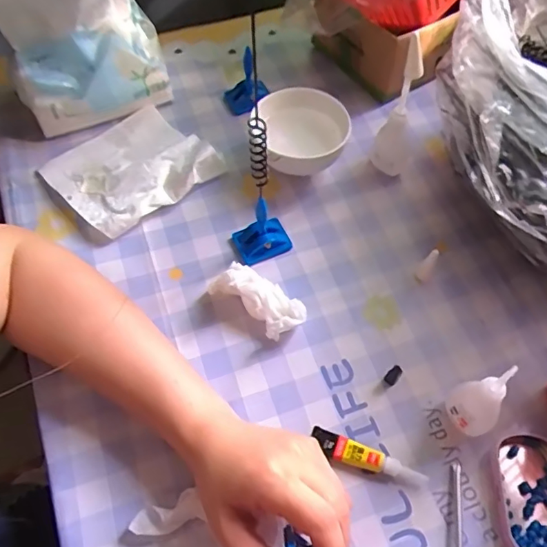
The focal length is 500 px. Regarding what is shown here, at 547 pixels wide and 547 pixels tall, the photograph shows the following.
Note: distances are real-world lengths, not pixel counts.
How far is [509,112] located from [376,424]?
9.47 inches

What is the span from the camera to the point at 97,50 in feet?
1.631

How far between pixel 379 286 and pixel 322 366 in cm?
8.8

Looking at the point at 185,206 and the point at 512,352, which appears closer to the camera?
the point at 512,352

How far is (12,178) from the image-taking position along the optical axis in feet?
1.555

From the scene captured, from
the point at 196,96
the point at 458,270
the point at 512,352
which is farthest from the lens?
the point at 196,96

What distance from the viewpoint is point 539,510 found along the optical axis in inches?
12.81

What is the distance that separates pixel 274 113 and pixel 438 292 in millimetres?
227

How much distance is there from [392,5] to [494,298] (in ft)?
0.933

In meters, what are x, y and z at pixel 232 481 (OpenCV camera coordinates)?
(-0.023, 0.116, 0.276)

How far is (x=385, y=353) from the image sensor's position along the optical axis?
392mm

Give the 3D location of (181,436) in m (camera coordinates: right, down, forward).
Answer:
(-0.059, 0.105, 0.322)

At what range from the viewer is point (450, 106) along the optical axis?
0.452 metres

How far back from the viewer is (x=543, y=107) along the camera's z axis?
32.8cm

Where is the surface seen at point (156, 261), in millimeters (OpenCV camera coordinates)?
(-98, -10, 435)

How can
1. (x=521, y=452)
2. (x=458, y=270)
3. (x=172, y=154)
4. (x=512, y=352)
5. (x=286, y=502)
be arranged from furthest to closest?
(x=172, y=154)
(x=458, y=270)
(x=512, y=352)
(x=521, y=452)
(x=286, y=502)

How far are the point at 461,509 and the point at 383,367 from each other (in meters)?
0.112

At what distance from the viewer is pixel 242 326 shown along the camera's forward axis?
40.5 centimetres

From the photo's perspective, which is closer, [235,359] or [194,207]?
[235,359]

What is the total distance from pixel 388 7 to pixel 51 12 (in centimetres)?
29.8

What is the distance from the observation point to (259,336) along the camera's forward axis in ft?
1.302

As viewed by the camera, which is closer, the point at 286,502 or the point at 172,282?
the point at 286,502

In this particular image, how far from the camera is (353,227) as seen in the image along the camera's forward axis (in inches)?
17.84
